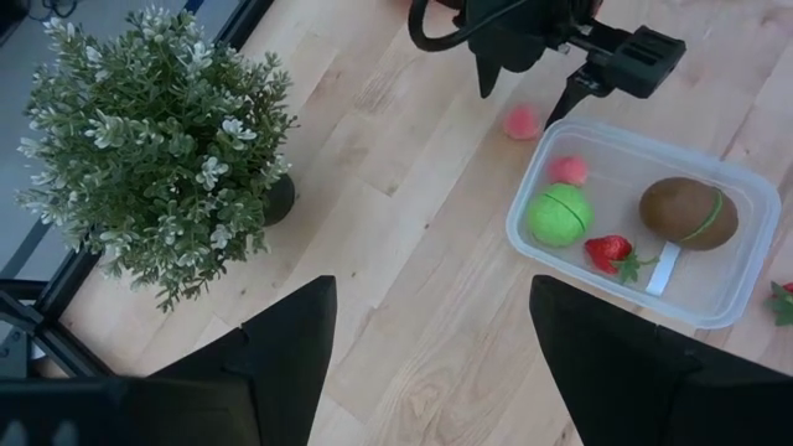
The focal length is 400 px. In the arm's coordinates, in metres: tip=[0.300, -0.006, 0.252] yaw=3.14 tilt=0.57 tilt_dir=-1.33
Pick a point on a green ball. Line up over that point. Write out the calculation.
Green ball: at (560, 209)
Where the gripper would land: (456, 307)
Offset right in the image: about 0.087 m
Offset up in the image: about 0.076 m
Image right, in the arm's axes = (cos(yaw), sin(yaw)) = (cos(3.14), sin(3.14)) = (-1.000, 0.002)
Image up, in the arm's axes = (-sin(yaw), cos(yaw)) = (-0.002, -1.000)
Move = offset right * image right + offset up * image up = 0.087 * (-1.000, 0.002) + 0.076 * (-0.002, -1.000) = (-0.087, -0.076) m
New position = tip + move = (0.300, -0.006) + (-0.087, -0.076) = (0.213, -0.082) m
Length of the move = sqrt((-0.087)^2 + (-0.076)^2) = 0.116 m
Lined up before moving (within 0.02 m)? 0.116 >= 0.02, so no
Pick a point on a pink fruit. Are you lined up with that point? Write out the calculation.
Pink fruit: at (568, 166)
Where the gripper would land: (456, 307)
Offset right in the image: about 0.100 m
Offset up in the image: about 0.118 m
Image right, in the arm's axes = (cos(yaw), sin(yaw)) = (cos(3.14), sin(3.14)) = (-1.000, 0.002)
Image up, in the arm's axes = (-sin(yaw), cos(yaw)) = (-0.002, -1.000)
Move = offset right * image right + offset up * image up = 0.100 * (-1.000, 0.002) + 0.118 * (-0.002, -1.000) = (-0.100, -0.118) m
New position = tip + move = (0.300, -0.006) + (-0.100, -0.118) = (0.200, -0.124) m
Length of the move = sqrt((-0.100)^2 + (-0.118)^2) = 0.155 m
Lined up (within 0.02 m)? 0.155 >= 0.02, so no
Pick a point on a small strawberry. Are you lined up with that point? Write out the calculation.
Small strawberry: at (610, 249)
Where the gripper would land: (456, 307)
Offset right in the image: about 0.125 m
Offset up in the image: about 0.044 m
Image right, in the arm's axes = (cos(yaw), sin(yaw)) = (cos(3.14), sin(3.14)) = (-1.000, 0.002)
Image up, in the arm's axes = (-sin(yaw), cos(yaw)) = (-0.002, -1.000)
Move = offset right * image right + offset up * image up = 0.125 * (-1.000, 0.002) + 0.044 * (-0.002, -1.000) = (-0.125, -0.044) m
New position = tip + move = (0.300, -0.006) + (-0.125, -0.044) = (0.175, -0.050) m
Length of the move = sqrt((-0.125)^2 + (-0.044)^2) = 0.133 m
Lined up (within 0.02 m)? 0.133 >= 0.02, so no
